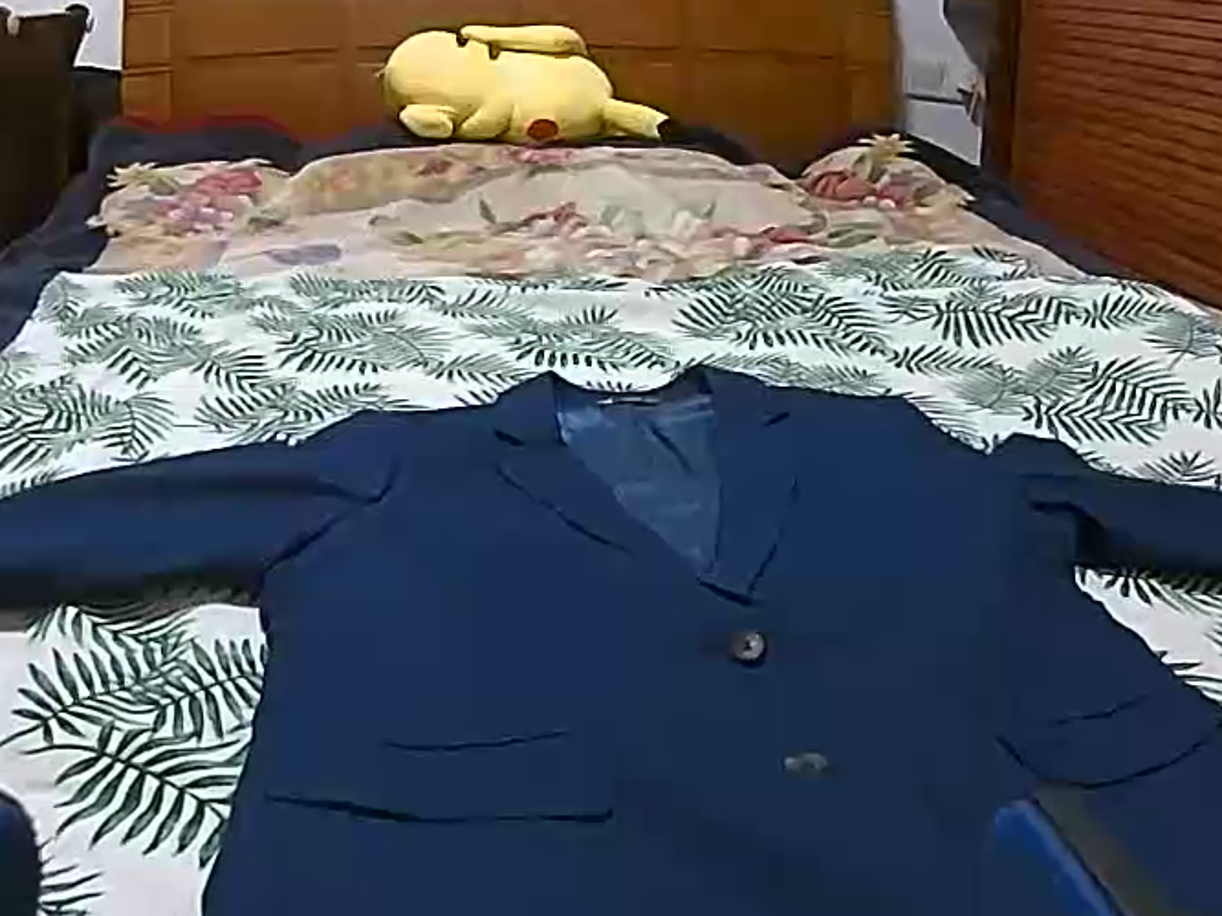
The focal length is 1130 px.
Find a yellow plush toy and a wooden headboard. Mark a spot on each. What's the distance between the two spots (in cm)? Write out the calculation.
Yellow plush toy: pixel (490, 77), depth ~ 183.3 cm
Wooden headboard: pixel (744, 19), depth ~ 203.6 cm
Difference in the image plane ~ 53.1 cm
Depth difference = 203.6 - 183.3 = 20.3 cm
Straight-line distance = sqrt(difference in the image plane**2 + depth difference**2) = sqrt(53.1**2 + 20.3**2) = 56.8 cm
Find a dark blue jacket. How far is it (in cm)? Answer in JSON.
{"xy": [601, 896], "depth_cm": 36.8}
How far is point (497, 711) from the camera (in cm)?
47.6
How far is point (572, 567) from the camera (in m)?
0.625
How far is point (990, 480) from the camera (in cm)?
68.4
